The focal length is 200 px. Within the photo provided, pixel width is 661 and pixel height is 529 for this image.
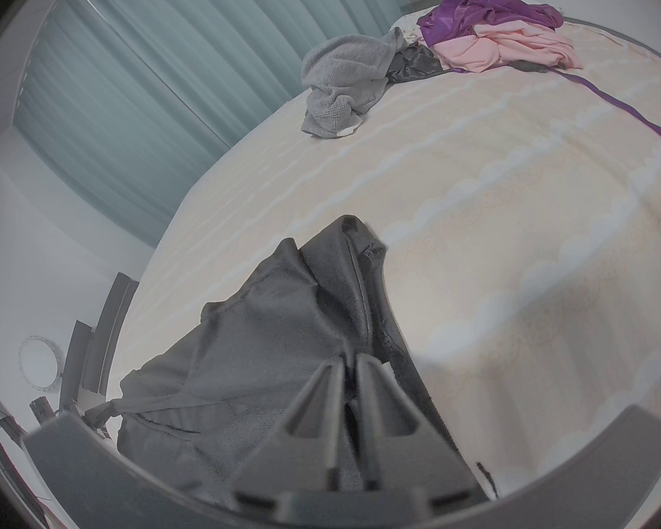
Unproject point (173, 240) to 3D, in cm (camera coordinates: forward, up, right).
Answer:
(60.5, 7.4, -54.1)

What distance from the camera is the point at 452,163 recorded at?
0.133 metres

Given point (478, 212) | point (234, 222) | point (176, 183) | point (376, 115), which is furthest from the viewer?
point (176, 183)

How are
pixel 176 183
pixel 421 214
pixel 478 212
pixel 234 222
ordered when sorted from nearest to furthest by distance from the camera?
pixel 478 212, pixel 421 214, pixel 234 222, pixel 176 183

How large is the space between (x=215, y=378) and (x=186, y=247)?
0.396 m

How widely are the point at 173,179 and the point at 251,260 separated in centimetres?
188.0

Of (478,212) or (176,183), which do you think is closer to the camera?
(478,212)

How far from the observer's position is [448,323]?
3.61 inches

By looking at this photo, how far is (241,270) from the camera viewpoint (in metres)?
0.225

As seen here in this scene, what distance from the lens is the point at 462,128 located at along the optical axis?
14.4 cm

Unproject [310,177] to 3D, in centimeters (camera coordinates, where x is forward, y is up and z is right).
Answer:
(24.2, 10.7, -2.6)

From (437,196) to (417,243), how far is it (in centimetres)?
4.1

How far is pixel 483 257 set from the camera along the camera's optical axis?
0.094m

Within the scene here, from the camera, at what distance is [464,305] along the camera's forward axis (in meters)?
0.091

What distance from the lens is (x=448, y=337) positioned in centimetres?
8.9

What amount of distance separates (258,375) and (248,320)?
1.81 inches

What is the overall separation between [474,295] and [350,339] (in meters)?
0.068

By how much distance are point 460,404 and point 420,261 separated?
0.260 ft

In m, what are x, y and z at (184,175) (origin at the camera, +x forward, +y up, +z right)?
(1.421, 0.719, -1.235)

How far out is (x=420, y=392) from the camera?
0.084 metres

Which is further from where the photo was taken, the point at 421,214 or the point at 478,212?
the point at 421,214

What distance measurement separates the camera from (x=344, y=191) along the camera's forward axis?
0.189 m

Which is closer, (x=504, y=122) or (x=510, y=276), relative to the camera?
(x=510, y=276)
